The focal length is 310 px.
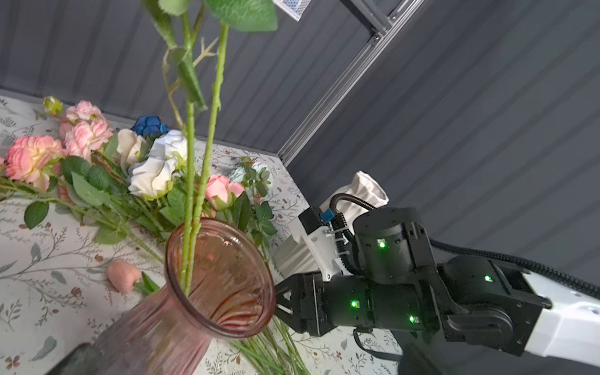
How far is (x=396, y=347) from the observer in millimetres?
746

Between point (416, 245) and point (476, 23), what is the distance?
65.9 centimetres

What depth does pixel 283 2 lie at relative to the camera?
52.6 cm

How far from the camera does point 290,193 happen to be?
89.6cm

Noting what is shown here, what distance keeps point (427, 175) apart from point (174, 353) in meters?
0.719

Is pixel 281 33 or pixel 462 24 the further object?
pixel 462 24

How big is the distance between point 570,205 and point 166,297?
74.3 cm

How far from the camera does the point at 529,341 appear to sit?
32.8 cm

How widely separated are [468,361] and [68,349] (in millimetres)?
773

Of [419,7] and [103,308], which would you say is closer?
[103,308]

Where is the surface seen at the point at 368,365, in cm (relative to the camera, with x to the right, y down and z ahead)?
(12.7, 32.5, 63.7)

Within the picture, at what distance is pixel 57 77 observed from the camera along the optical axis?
1.629ft

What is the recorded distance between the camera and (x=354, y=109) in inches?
36.93

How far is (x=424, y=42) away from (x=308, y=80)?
294 millimetres

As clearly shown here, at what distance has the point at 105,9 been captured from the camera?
1.538ft

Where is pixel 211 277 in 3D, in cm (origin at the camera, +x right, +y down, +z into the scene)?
(-8.2, 7.7, 27.1)

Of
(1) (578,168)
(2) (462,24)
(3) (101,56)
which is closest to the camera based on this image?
(3) (101,56)

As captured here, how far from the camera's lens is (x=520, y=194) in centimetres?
70.9

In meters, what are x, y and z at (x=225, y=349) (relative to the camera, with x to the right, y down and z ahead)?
(-0.110, 0.219, 0.433)

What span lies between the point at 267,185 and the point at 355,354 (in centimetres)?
37.5

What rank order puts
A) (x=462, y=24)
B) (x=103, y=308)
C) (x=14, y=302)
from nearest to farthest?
(x=14, y=302) < (x=103, y=308) < (x=462, y=24)

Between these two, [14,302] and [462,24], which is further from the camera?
[462,24]

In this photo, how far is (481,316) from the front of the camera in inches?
12.51
